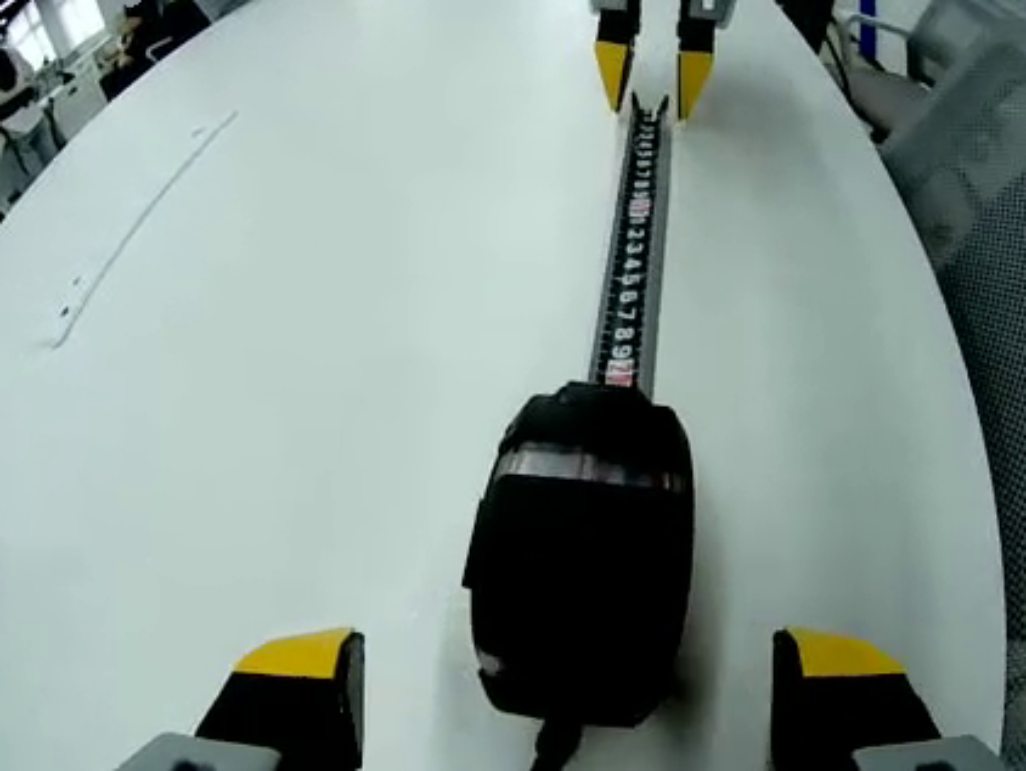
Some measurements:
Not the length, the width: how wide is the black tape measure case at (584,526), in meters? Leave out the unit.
0.040
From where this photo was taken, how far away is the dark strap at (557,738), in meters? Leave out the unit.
0.133
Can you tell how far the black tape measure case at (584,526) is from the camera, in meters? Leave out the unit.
0.089
